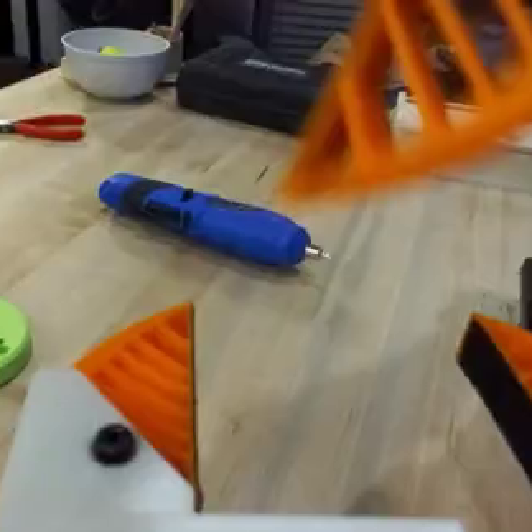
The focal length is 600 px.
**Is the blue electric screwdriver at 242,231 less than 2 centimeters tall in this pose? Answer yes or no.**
no

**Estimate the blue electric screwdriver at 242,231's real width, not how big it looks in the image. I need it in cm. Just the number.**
4.3

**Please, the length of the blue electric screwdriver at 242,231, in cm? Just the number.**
22.1

